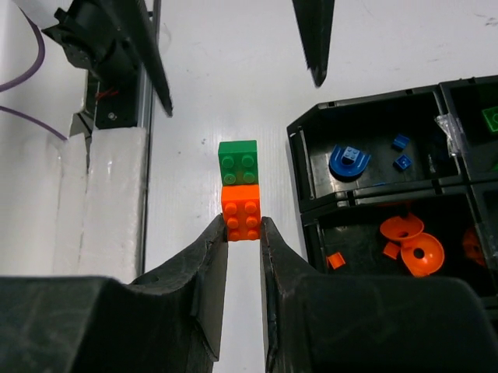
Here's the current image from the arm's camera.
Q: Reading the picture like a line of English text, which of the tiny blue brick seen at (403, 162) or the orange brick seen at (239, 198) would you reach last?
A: The tiny blue brick.
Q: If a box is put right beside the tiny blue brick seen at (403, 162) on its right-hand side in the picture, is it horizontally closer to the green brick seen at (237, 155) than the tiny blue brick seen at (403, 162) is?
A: No.
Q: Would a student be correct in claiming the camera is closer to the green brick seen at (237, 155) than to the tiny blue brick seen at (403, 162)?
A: Yes.
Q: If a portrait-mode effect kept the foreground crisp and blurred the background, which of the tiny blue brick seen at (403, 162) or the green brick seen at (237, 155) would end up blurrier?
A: The tiny blue brick.
